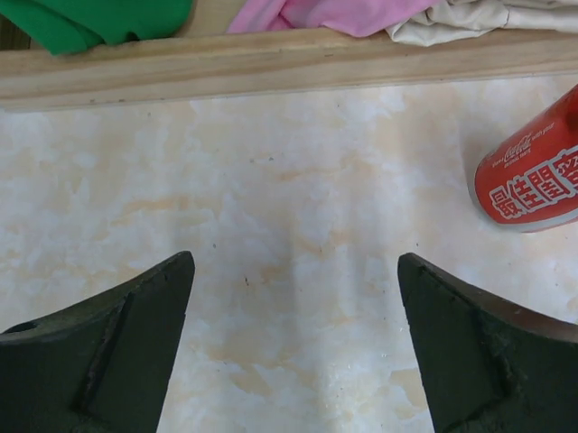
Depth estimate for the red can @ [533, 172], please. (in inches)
Roughly 7.7 in
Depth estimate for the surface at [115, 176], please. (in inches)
Roughly 10.4 in
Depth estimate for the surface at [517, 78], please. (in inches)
Roughly 10.9 in
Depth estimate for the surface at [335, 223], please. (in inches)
Roughly 10.0 in
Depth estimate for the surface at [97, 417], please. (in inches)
Roughly 3.2 in
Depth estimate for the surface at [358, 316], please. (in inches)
Roughly 9.4 in
